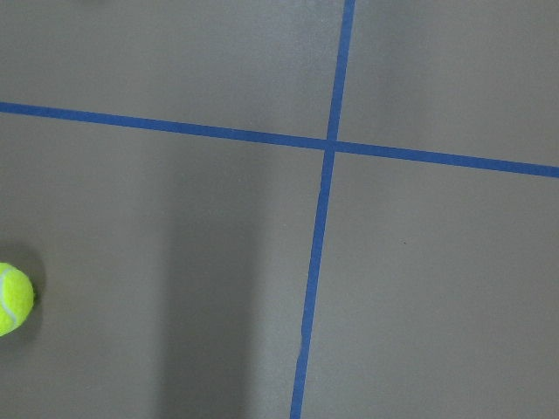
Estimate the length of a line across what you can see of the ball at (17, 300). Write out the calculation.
Real size ≈ 5.3 cm
Endpoints: (17, 269), (17, 327)
Size in the image = 327 − 269 = 58 px
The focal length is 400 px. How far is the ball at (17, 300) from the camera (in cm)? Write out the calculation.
Depth = focal length × real size / size in the image = 400 × 5.3 / 58 = 36.6 cm
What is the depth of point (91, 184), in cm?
40.0
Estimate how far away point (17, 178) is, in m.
0.404
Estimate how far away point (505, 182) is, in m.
0.383
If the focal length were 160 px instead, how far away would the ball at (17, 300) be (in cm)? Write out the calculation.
Depth = focal length × real size / size in the image = 160 × 5.3 / 58 = 14.6 cm
